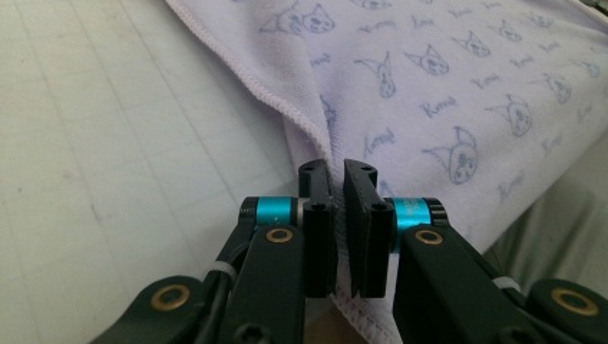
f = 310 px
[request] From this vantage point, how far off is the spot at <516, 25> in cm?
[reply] 27.6
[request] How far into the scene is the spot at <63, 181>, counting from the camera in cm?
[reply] 9.9
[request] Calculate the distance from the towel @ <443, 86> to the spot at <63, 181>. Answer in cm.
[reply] 19.1
